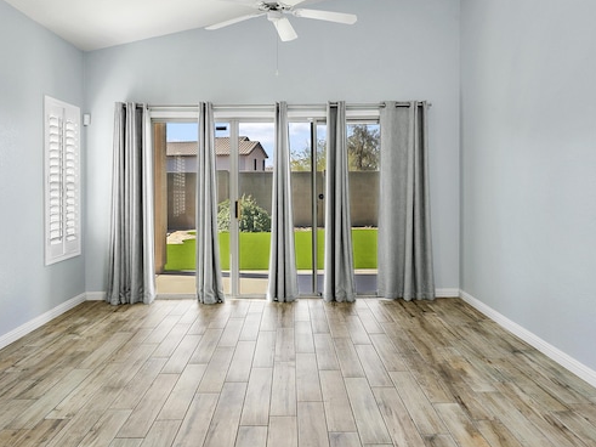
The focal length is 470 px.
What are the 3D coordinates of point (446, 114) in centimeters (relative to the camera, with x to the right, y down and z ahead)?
(168, -123, 534)

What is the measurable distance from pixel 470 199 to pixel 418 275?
3.27ft

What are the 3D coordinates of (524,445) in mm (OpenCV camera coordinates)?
(1115, 1088, 2364)

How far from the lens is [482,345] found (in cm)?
384

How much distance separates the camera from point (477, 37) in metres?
4.84

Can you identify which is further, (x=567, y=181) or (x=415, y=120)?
(x=415, y=120)

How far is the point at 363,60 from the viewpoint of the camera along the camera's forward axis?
208 inches

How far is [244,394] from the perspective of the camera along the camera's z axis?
2.93 metres

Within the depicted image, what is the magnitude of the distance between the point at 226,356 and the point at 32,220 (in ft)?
7.18

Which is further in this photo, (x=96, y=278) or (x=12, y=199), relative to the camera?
(x=96, y=278)

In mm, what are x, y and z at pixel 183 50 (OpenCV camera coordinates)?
(-1288, -1951, 5223)

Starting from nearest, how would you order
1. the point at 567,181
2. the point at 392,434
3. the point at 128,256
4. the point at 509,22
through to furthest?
1. the point at 392,434
2. the point at 567,181
3. the point at 509,22
4. the point at 128,256

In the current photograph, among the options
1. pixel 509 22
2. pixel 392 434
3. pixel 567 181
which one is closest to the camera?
pixel 392 434

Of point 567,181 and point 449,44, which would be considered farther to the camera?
point 449,44

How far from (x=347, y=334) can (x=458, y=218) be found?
2.16 metres

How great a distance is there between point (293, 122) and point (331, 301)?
82.6 inches

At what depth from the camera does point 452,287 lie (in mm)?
5455

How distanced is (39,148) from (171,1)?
1.84 metres

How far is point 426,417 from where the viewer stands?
8.67ft

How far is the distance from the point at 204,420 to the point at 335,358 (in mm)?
1247

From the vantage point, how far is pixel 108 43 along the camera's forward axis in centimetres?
504

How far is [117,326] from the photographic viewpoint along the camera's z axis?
14.3 feet

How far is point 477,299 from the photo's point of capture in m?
4.95
